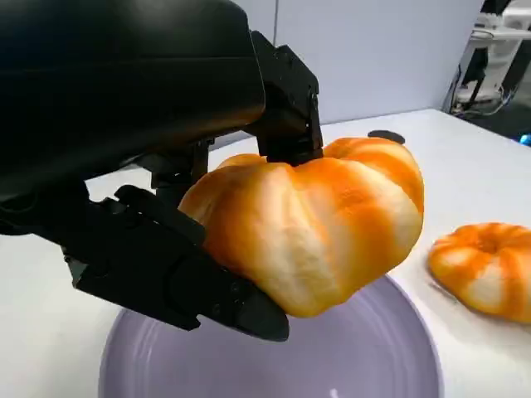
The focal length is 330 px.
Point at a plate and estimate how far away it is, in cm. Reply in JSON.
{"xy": [367, 348], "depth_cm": 21.4}
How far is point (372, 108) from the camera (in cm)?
52.0
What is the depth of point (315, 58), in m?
0.437
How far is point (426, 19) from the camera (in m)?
0.460
